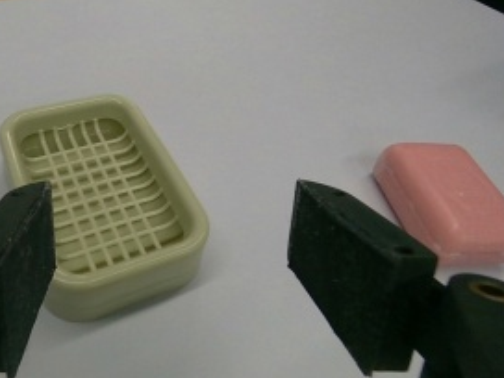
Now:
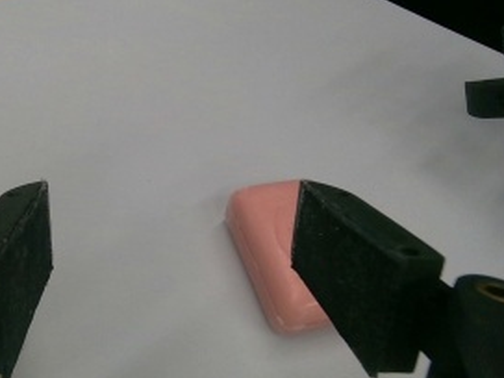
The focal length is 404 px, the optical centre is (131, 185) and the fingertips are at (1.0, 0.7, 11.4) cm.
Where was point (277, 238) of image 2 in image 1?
[433, 183]
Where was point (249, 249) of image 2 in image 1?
[403, 191]
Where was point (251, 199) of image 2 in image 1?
[405, 152]
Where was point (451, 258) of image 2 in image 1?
out of view
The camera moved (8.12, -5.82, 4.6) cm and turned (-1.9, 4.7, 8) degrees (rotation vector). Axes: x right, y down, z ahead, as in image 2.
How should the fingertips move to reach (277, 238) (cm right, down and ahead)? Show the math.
Match in image 1: (433, 183)
Lens distortion: small
Without the rotation = (433, 183) rotated by (1.9, -4.7, -8) degrees = (381, 133)
Parallax in y = 133 − 238 = -105 px
Pixels from centre = 133 − 185 = -52 px
Depth = (focal length × move down − pixels from centre × move ahead) ÷ parallax = (404 × (-5.82) − (-52) × 4.6) ÷ (-105) = (-2351.28 − (-239.2)) ÷ (-105) = -2112.08 ÷ (-105) = 20.1 cm
Right of the camera = (x − centre x) × depth ÷ focal length = (277 − 131) × 20.1 ÷ 404 = 7.3 cm
Down from the camera = (y − centre y) × depth ÷ focal length = (238 − 185) × 20.1 ÷ 404 = 2.6 cm
From the fingertips = (right, down, depth) − fingertips = (7.3, 2.6, 20.1) − (1.0, 0.7, 11.4) = (6.3, 1.9, 8.7) cm
Between the fingers? no
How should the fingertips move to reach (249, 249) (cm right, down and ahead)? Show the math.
Match in image 1: (403, 191)
Lens distortion: small
Without the rotation = (403, 191) rotated by (1.9, -4.7, -8) degrees = (355, 144)
Parallax in x = 355 − 249 = 106 px
Pixels from centre = 355 − 131 = 224 px
Depth = (focal length × move right − pixels from centre × move ahead) ÷ parallax = (404 × 8.12 − 224 × 4.6) ÷ 106 = (3280.48 − 1030.4) ÷ 106 = 2250.08 ÷ 106 = 21.2 cm
Right of the camera = (x − centre x) × depth ÷ focal length = (249 − 131) × 21.2 ÷ 404 = 6.2 cm
Down from the camera = (y − centre y) × depth ÷ focal length = (249 − 185) × 21.2 ÷ 404 = 3.4 cm
From the fingertips = (right, down, depth) − fingertips = (6.2, 3.4, 21.2) − (1.0, 0.7, 11.4) = (5.2, 2.7, 9.8) cm
Between the fingers? no
